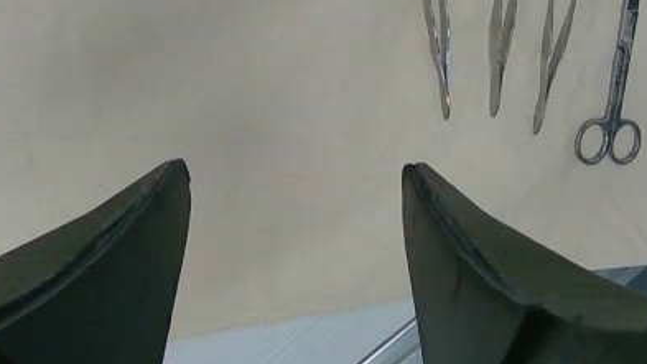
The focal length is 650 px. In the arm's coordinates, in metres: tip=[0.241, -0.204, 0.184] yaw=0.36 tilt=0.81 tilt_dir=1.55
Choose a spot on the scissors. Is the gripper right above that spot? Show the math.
Scissors: at (609, 124)
Spot straight below the gripper: (185, 86)
Gap right in the image: about 0.258 m
Gap up in the image: about -0.034 m
Image right, in the arm's axes = (cos(yaw), sin(yaw)) = (cos(0.36), sin(0.36)) = (0.936, 0.352)
Image up, in the arm's axes = (-sin(yaw), cos(yaw)) = (-0.352, 0.936)
Move = gap right * image right + gap up * image up = 0.258 * (0.936, 0.352) + (-0.034) * (-0.352, 0.936) = (0.253, 0.059) m
Target = tip + move = (0.241, -0.204) + (0.253, 0.059) = (0.494, -0.145) m
Length of the move = sqrt(0.253^2 + 0.059^2) = 0.260 m
Lined up (within 0.02 m)? 0.260 >= 0.02, so no
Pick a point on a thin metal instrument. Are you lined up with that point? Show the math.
Thin metal instrument: at (550, 50)
Spot straight below the gripper: (185, 86)
Gap right in the image: about 0.208 m
Gap up in the image: about 0.013 m
Image right, in the arm's axes = (cos(yaw), sin(yaw)) = (cos(0.36), sin(0.36)) = (0.936, 0.352)
Image up, in the arm's axes = (-sin(yaw), cos(yaw)) = (-0.352, 0.936)
Move = gap right * image right + gap up * image up = 0.208 * (0.936, 0.352) + 0.013 * (-0.352, 0.936) = (0.190, 0.085) m
Target = tip + move = (0.241, -0.204) + (0.190, 0.085) = (0.431, -0.119) m
Length of the move = sqrt(0.190^2 + 0.085^2) = 0.208 m
Lined up (within 0.02 m)? 0.208 >= 0.02, so no
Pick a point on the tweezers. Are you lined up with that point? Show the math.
Tweezers: at (499, 35)
Spot straight below the gripper: (185, 86)
Gap right in the image: about 0.172 m
Gap up in the image: about 0.022 m
Image right, in the arm's axes = (cos(yaw), sin(yaw)) = (cos(0.36), sin(0.36)) = (0.936, 0.352)
Image up, in the arm's axes = (-sin(yaw), cos(yaw)) = (-0.352, 0.936)
Move = gap right * image right + gap up * image up = 0.172 * (0.936, 0.352) + 0.022 * (-0.352, 0.936) = (0.153, 0.081) m
Target = tip + move = (0.241, -0.204) + (0.153, 0.081) = (0.394, -0.123) m
Length of the move = sqrt(0.153^2 + 0.081^2) = 0.173 m
Lined up (within 0.02 m)? 0.173 >= 0.02, so no
